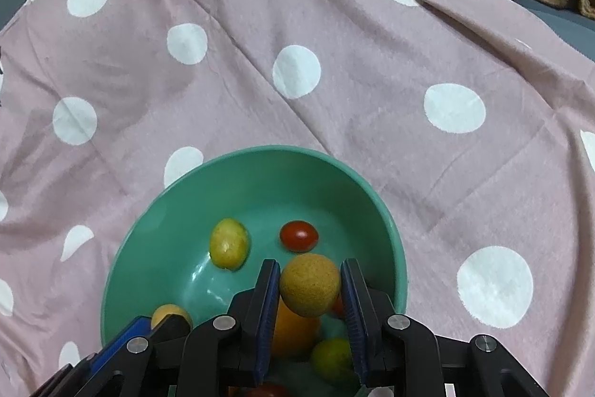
The yellow-green fruit at (228, 243) sits, compared with the green bowl at (359, 179), to the left in the photo.
In this shot, the vertical image direction of the yellow-green fruit at (228, 243) with respect to the green bowl at (359, 179) is down.
If the pink cloth at (359, 33) were picked up and set down at the yellow-green fruit at (228, 243), it would have traveled across the image to the left.
depth from camera, the rough tan-yellow fruit at (309, 285) vs the pink cloth at (359, 33): closer
Seen from the camera, the offset of the rough tan-yellow fruit at (309, 285) from the green bowl at (359, 179) is 28 millimeters left, 43 millimeters down and 53 millimeters back.
the depth move for the yellow-green fruit at (228, 243) to reach the rough tan-yellow fruit at (309, 285), relative to the camera, is closer
Sliding the pink cloth at (359, 33) over to the yellow-green fruit at (228, 243) would move it in the image in this vertical direction: down.
